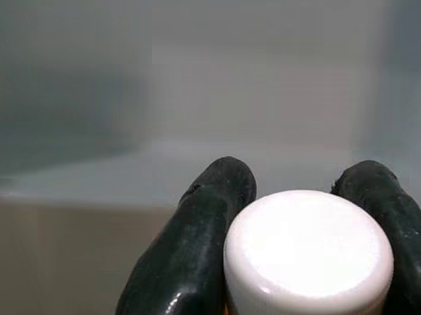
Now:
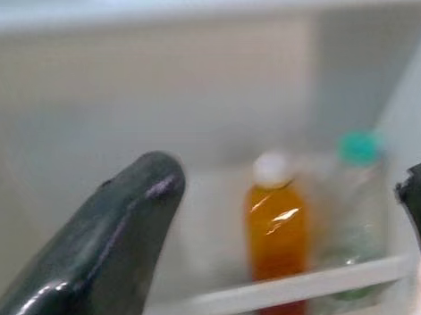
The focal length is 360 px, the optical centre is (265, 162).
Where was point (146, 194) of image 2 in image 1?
on the gripper
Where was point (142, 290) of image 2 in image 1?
on the gripper
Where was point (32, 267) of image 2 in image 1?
on the gripper
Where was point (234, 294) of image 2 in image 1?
out of view
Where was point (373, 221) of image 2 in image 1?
out of view
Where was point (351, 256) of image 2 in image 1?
out of view
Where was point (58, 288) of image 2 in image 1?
on the gripper
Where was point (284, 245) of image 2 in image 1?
out of view
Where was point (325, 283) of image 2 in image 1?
out of view
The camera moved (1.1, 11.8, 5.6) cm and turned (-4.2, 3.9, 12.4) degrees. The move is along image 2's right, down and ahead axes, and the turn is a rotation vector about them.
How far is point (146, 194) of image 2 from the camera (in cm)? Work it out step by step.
Same point in image 1: it moves with the camera, so can't triangulate
Estimated depth ≈ 7.6 cm
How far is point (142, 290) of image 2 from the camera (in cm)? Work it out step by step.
Same point in image 1: it moves with the camera, so can't triangulate
Estimated depth ≈ 7.6 cm
